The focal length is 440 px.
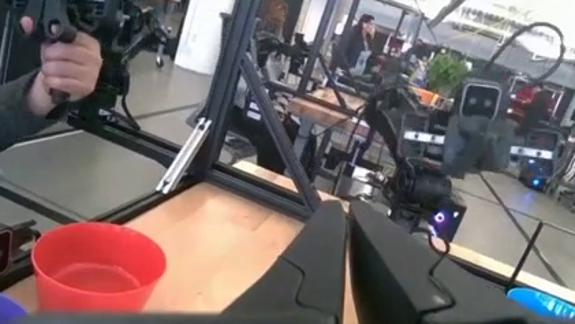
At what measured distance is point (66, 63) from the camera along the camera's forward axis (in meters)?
0.517

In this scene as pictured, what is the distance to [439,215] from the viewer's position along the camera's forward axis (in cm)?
70.7

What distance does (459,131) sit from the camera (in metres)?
0.544

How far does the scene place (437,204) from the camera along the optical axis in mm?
696

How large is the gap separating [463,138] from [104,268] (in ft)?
1.453

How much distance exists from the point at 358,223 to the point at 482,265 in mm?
783

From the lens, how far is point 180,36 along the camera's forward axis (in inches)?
178.05

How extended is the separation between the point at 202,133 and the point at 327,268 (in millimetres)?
747

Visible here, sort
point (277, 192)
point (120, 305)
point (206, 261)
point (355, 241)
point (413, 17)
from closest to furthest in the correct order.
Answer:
1. point (355, 241)
2. point (120, 305)
3. point (206, 261)
4. point (277, 192)
5. point (413, 17)

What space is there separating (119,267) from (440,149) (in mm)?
415

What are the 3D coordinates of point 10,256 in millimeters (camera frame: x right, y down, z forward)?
(-268, 91, 434)

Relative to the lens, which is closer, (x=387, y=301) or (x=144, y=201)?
(x=387, y=301)

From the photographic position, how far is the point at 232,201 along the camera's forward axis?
2.591 feet

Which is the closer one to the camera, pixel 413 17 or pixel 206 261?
pixel 206 261

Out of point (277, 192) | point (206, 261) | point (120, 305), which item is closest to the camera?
point (120, 305)

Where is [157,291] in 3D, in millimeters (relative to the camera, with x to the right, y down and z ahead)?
(-142, 143, 493)

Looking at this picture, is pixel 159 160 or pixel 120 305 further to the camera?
pixel 159 160

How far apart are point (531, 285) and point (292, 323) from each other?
87.6cm

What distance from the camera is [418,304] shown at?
0.200 ft

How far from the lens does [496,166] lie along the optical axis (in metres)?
0.503

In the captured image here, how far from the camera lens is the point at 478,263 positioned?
789 mm

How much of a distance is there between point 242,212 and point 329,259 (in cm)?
69.0

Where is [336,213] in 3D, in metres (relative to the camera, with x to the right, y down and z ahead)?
(0.010, 0.011, 0.093)
